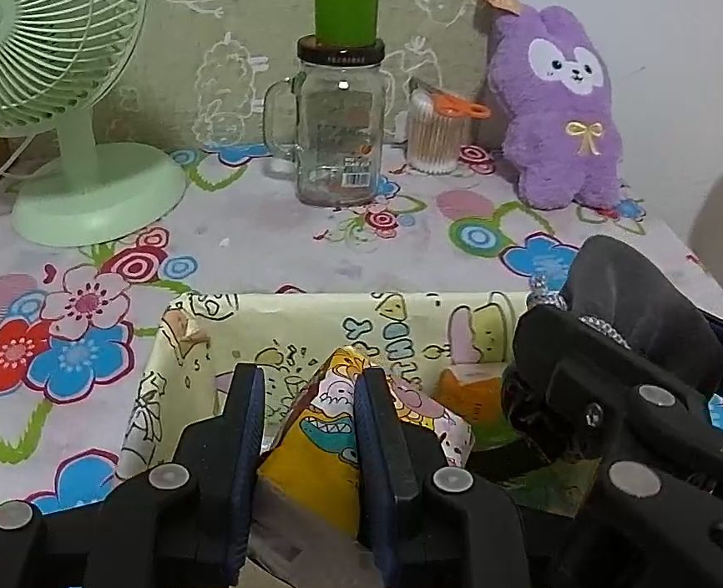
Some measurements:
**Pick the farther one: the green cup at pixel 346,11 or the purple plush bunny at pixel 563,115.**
The purple plush bunny

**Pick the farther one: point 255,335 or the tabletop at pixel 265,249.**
The tabletop at pixel 265,249

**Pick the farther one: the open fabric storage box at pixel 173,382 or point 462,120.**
Point 462,120

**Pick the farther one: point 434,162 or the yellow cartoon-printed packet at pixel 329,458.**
Point 434,162

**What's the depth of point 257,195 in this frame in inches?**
18.2 in

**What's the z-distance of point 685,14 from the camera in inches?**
20.0 in

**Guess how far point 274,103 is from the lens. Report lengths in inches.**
20.3 in

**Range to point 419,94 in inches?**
19.2 in

